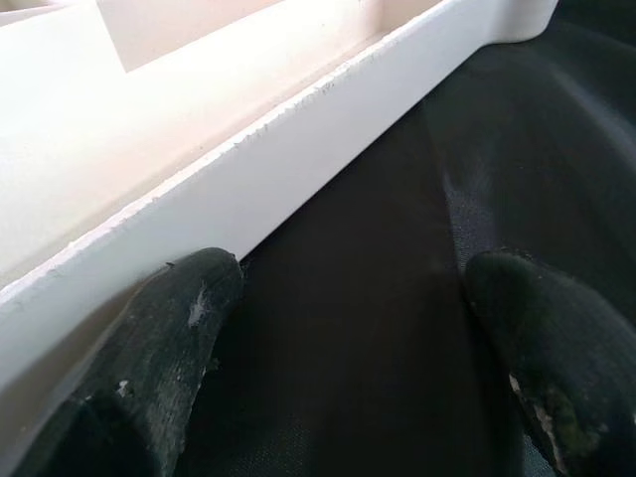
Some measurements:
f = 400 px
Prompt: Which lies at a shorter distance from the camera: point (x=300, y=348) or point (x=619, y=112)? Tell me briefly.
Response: Point (x=300, y=348), by the look of it.

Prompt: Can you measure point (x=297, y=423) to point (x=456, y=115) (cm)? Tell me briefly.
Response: Approximately 13.6 cm.

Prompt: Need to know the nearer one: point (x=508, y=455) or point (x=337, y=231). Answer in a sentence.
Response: Point (x=508, y=455) is closer.

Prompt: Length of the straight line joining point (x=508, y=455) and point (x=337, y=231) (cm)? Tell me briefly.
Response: roughly 7.1 cm

